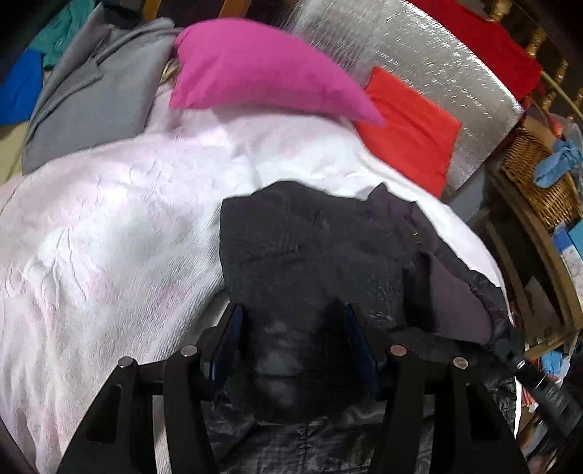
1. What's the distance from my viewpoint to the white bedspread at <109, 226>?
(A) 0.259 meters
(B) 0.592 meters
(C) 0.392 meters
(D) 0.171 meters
(D)
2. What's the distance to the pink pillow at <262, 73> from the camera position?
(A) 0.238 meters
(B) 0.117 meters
(A)
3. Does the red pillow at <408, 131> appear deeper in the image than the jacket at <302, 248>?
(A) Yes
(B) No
(A)
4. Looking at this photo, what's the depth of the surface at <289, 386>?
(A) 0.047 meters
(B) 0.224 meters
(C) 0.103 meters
(C)
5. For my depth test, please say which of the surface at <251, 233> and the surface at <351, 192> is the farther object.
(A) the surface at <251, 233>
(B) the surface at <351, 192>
(B)
